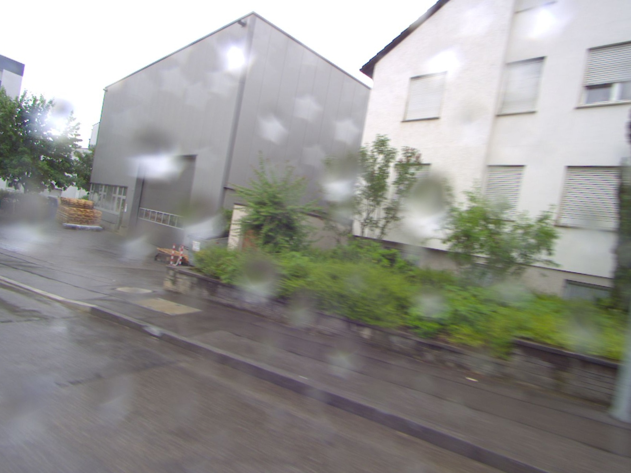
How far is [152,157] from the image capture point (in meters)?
24.5

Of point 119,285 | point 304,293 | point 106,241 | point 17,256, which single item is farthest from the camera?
point 106,241

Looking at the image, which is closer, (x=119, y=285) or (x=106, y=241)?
(x=119, y=285)

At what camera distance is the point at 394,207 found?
10518 millimetres

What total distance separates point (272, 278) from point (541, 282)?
6.74 m

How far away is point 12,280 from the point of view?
26.3ft

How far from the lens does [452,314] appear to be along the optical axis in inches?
225

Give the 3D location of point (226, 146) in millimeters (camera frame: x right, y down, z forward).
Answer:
(-3974, -3864, 17511)

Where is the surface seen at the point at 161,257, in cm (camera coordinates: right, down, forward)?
(-628, 85, 1590)

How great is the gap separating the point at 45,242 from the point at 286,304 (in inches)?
578

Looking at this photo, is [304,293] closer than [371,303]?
No

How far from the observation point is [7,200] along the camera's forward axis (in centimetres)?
2996

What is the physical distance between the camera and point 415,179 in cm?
1032

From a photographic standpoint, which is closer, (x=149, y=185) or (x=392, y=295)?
(x=392, y=295)

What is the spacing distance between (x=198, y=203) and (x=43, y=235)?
314 inches

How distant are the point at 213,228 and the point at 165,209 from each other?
7.19 meters

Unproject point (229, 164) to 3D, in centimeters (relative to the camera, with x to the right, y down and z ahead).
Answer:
(-379, -303, 1724)

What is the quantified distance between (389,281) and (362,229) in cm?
494

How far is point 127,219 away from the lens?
84.2 feet

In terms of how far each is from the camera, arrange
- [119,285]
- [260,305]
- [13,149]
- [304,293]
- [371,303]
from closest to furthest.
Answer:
[371,303] < [304,293] < [260,305] < [119,285] < [13,149]

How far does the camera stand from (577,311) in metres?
6.71

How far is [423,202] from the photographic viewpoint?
11.9m

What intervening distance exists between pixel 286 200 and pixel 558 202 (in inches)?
259
